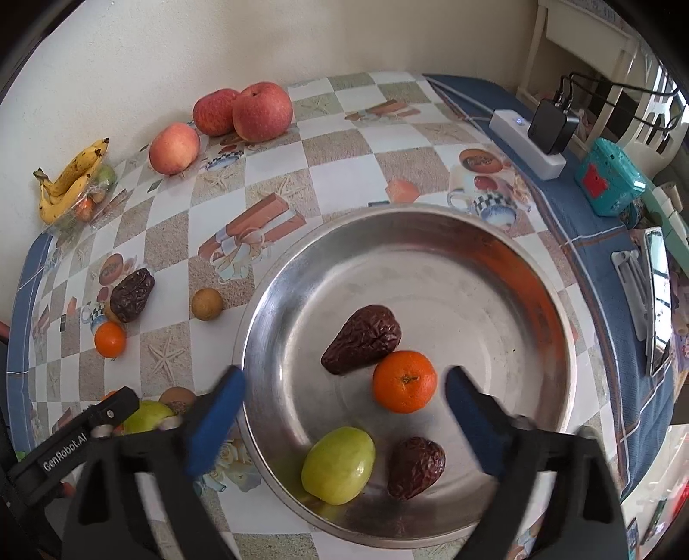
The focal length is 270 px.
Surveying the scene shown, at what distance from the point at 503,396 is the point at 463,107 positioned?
37.2cm

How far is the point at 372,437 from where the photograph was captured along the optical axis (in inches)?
6.11

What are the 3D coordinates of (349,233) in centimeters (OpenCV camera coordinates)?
(0.4, -4.4, 18.1)

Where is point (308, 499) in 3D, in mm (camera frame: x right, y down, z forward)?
(-20, 118, 119)

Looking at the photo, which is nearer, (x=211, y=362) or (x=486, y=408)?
(x=486, y=408)

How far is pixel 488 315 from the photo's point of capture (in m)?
0.177

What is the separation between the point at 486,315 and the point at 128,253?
36.3 centimetres

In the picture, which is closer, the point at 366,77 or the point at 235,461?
the point at 235,461

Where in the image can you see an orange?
[405,381]

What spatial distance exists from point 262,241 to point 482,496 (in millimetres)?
257

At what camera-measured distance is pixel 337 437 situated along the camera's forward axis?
0.134 m

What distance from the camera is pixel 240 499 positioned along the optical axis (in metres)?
0.140

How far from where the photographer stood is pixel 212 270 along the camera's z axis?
20.8 cm

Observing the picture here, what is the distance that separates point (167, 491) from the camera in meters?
0.041

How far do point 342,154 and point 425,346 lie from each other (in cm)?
19.4

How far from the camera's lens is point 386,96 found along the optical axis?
293 millimetres

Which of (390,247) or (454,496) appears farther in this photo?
(390,247)

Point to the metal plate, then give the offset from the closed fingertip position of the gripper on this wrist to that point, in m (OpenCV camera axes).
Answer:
[474,267], offset (0.099, -0.058, 0.055)

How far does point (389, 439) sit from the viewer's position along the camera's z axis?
0.154 metres

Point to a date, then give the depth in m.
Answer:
(416,468), 0.122 m
